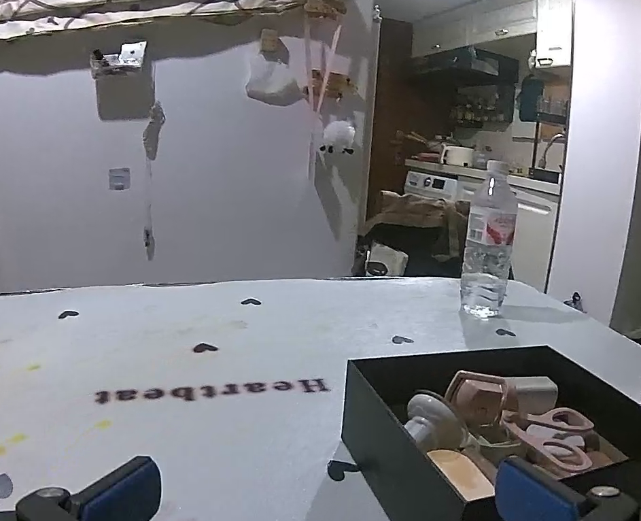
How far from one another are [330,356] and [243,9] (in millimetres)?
1014

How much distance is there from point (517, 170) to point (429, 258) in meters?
1.86

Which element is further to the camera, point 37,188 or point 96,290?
point 37,188

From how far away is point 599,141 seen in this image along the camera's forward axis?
179.2 centimetres

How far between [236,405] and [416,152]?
3261 mm

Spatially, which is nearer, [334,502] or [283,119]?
[334,502]

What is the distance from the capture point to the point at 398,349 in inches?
22.29

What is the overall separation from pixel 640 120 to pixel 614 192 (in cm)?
30.9

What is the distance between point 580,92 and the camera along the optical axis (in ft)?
6.16

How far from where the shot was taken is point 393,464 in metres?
0.29

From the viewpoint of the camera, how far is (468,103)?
345.2cm

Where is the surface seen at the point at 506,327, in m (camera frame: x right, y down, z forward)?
(0.258, 0.087, 0.666)

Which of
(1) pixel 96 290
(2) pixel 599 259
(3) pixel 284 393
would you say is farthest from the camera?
(2) pixel 599 259

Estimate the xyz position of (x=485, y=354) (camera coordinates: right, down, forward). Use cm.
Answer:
(13.8, 7.5, 40.3)

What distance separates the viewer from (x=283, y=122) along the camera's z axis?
4.328ft

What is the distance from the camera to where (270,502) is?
0.30m

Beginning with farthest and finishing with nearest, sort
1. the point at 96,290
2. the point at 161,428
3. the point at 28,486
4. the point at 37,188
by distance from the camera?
the point at 37,188 > the point at 96,290 > the point at 161,428 > the point at 28,486

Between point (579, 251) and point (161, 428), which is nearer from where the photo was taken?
point (161, 428)

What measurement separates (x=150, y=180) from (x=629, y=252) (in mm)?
1653

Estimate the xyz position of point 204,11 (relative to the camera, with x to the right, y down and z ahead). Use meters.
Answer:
(-0.288, -0.640, 1.160)

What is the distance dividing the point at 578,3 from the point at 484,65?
108.2 centimetres

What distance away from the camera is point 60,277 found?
1.24 metres

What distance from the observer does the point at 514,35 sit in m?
2.38
